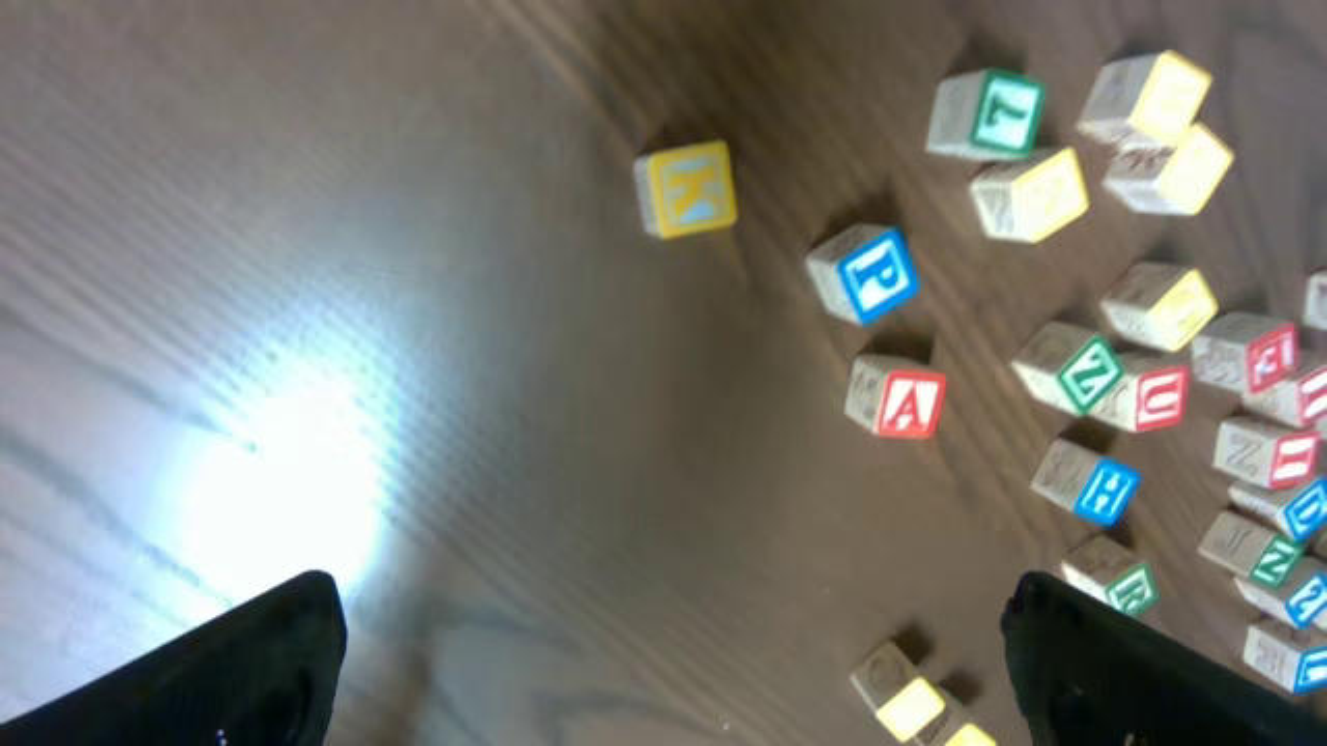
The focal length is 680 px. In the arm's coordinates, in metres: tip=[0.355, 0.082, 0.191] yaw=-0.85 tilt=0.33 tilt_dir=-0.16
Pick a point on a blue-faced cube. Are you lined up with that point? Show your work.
Blue-faced cube: pixel (859, 266)
Where the gripper would land: (545, 340)
Gap right in the image ≈ 0.123 m
Gap up in the image ≈ 0.033 m
Image right, in the arm's axes = (cos(yaw), sin(yaw)) = (cos(-0.85), sin(-0.85)) = (0.660, -0.751)
Image up, in the arm's axes = (-sin(yaw), cos(yaw)) = (0.751, 0.660)
Move = gap right × image right + gap up × image up = 0.123 × (0.660, -0.751) + 0.033 × (0.751, 0.660) = (0.106, -0.071) m
Target = tip + move = (0.355, 0.082) + (0.106, -0.071) = (0.461, 0.011) m
Distance to move = √(0.106² + (-0.071)²) = 0.128 m
Lined up (within 0.02 m)? 0.128 ≥ 0.02, so no
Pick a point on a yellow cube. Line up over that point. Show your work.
Yellow cube: pixel (685, 175)
Where the gripper would land: (545, 340)
Gap right in the image ≈ 0.050 m
Gap up in the image ≈ 0.067 m
Image right, in the arm's axes = (cos(yaw), sin(yaw)) = (cos(-0.85), sin(-0.85)) = (0.660, -0.751)
Image up, in the arm's axes = (-sin(yaw), cos(yaw)) = (0.751, 0.660)
Move = gap right × image right + gap up × image up = 0.050 × (0.660, -0.751) + 0.067 × (0.751, 0.660) = (0.083, 0.007) m
Target = tip + move = (0.355, 0.082) + (0.083, 0.007) = (0.438, 0.089) m
Distance to move = √(0.083² + 0.007²) = 0.083 m
Lined up before moving (within 0.02 m)? 0.083 ≥ 0.02, so no
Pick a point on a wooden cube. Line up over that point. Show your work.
Wooden cube: pixel (1029, 193)
Where the gripper would land: (545, 340)
Gap right in the image ≈ 0.199 m
Gap up in the image ≈ 0.062 m
Image right, in the arm's axes = (cos(yaw), sin(yaw)) = (cos(-0.85), sin(-0.85)) = (0.660, -0.751)
Image up, in the arm's axes = (-sin(yaw), cos(yaw)) = (0.751, 0.660)
Move = gap right × image right + gap up × image up = 0.199 × (0.660, -0.751) + 0.062 × (0.751, 0.660) = (0.178, -0.109) m
Target = tip + move = (0.355, 0.082) + (0.178, -0.109) = (0.533, -0.027) m
Distance to move = √(0.178² + (-0.109)²) = 0.209 m
Lined up before moving (within 0.02 m)? 0.209 ≥ 0.02, so no
